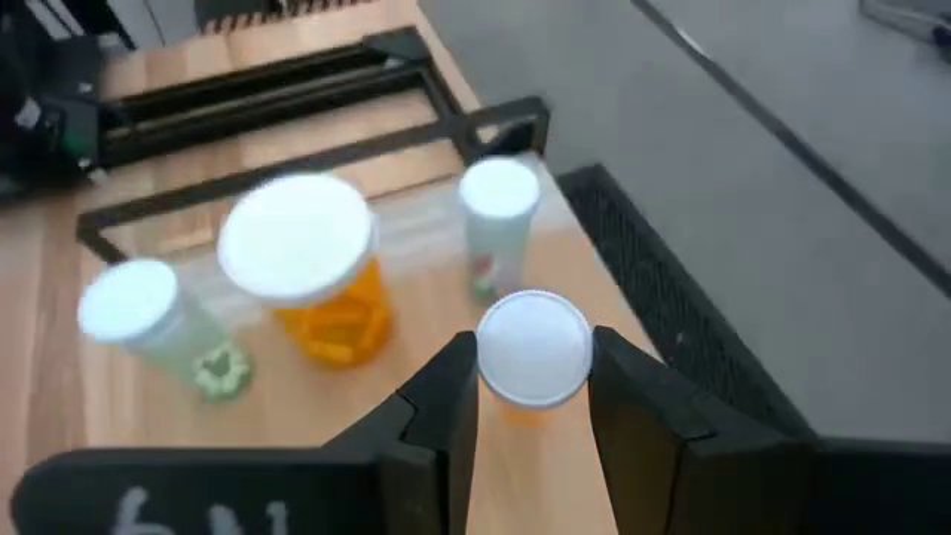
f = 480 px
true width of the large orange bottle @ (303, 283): 3.8 cm
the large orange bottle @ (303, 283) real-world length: 7.1 cm
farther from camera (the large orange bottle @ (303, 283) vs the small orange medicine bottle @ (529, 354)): the large orange bottle
